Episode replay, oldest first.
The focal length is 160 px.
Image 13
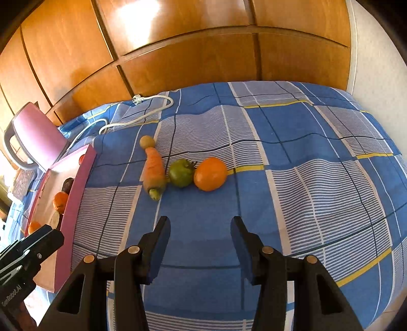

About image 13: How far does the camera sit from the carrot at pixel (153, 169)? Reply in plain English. Its depth is about 183 millimeters.
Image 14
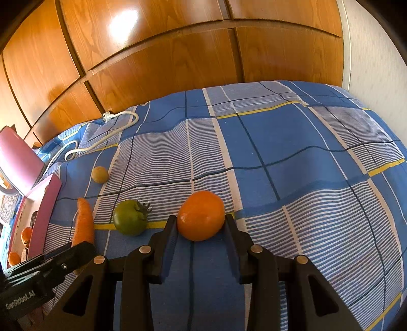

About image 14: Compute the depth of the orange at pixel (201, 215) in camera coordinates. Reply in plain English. Close to 103 millimeters.
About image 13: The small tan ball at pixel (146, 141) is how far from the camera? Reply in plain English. It's roughly 243 millimeters from the lens.
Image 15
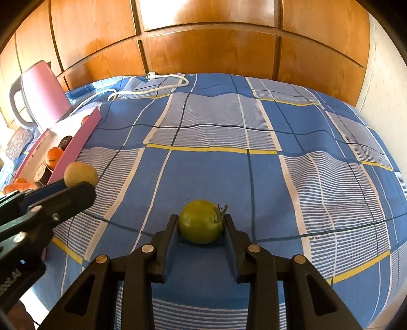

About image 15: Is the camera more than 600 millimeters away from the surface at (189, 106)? nope
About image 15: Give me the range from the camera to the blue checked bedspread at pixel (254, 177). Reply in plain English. I'd estimate 149 millimeters.
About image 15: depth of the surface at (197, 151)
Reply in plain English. Approximately 179 millimeters.
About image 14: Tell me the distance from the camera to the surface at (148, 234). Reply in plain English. I'd say 129 millimeters.
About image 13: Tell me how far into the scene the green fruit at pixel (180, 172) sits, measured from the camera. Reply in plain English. Roughly 172 millimeters.
